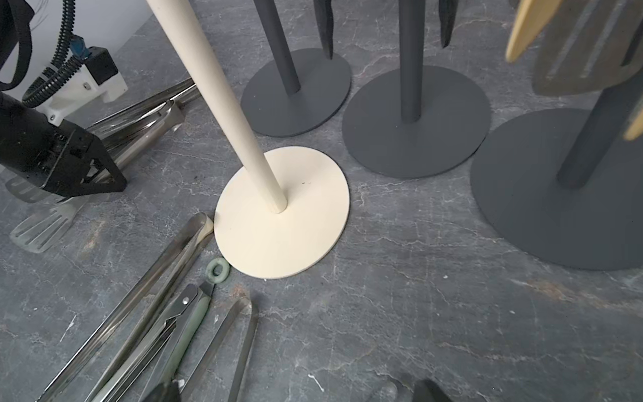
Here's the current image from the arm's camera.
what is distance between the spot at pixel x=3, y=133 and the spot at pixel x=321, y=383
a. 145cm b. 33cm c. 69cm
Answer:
b. 33cm
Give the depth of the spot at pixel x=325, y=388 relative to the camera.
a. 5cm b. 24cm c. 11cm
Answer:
b. 24cm
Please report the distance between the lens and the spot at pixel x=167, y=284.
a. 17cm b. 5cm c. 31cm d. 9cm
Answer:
c. 31cm
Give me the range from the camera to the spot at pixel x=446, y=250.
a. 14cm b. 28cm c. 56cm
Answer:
b. 28cm
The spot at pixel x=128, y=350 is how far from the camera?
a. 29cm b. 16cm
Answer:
a. 29cm
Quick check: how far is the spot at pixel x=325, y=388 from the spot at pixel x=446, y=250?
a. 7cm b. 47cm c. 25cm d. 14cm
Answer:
d. 14cm
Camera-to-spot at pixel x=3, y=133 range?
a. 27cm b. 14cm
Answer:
a. 27cm
